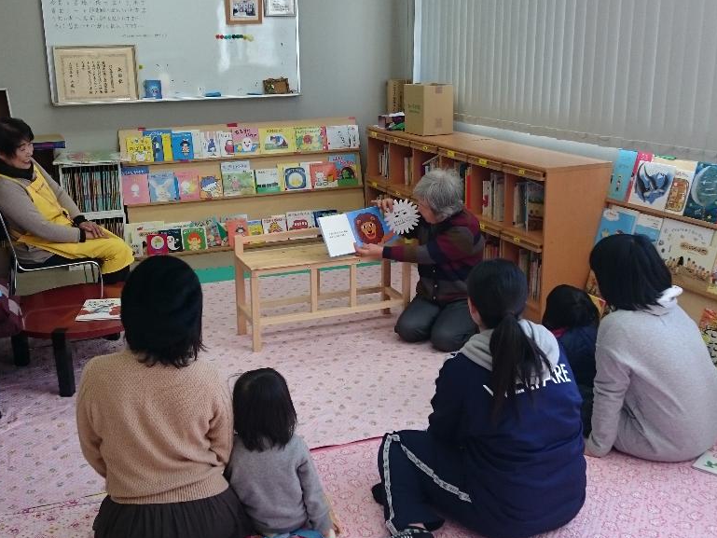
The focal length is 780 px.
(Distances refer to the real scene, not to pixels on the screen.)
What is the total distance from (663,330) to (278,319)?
2.05 metres

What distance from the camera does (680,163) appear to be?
3850 millimetres

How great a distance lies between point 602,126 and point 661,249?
2.85ft

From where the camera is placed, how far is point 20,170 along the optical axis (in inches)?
163

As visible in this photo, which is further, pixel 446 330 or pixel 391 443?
pixel 446 330

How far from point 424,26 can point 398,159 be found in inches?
45.6

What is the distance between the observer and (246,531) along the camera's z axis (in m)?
2.31

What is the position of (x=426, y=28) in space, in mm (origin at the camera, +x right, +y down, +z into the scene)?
(536, -1904, 6204)

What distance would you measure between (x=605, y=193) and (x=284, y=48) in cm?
308

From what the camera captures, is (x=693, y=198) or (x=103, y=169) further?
(x=103, y=169)

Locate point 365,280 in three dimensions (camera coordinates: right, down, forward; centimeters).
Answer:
(4, 8, 553)

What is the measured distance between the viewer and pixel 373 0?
21.1 feet

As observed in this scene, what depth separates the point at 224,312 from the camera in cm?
482

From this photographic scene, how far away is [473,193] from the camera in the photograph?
16.2ft

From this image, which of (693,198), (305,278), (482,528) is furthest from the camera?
(305,278)

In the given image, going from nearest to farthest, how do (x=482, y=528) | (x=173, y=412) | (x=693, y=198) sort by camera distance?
(x=173, y=412), (x=482, y=528), (x=693, y=198)

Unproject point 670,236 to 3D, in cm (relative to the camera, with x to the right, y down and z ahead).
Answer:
(152, -16, 387)

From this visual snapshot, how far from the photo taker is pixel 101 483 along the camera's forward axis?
287 cm

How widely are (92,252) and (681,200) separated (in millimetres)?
3061

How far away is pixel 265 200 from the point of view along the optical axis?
6.25 metres

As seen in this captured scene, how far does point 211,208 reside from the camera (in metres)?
6.10

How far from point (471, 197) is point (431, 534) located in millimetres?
2850

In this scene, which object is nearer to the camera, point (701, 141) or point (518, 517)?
point (518, 517)
